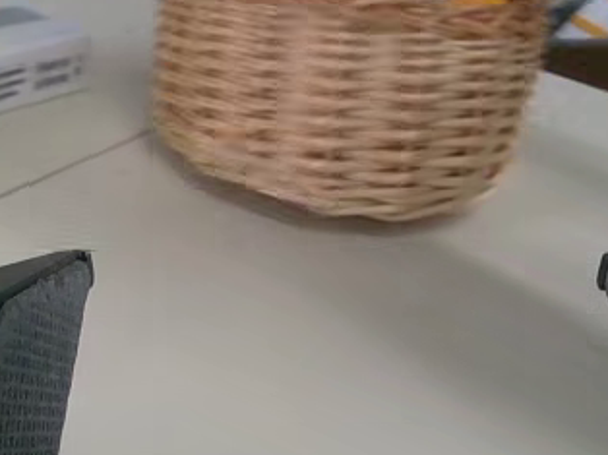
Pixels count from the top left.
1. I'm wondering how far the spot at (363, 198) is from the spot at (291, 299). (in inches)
2.6 in
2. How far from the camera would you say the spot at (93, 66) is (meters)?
0.494 m
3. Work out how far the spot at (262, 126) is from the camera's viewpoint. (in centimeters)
33.6 cm
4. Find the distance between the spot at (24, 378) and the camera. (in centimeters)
7.8 cm
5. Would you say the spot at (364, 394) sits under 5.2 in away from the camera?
no
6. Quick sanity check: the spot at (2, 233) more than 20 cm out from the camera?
yes
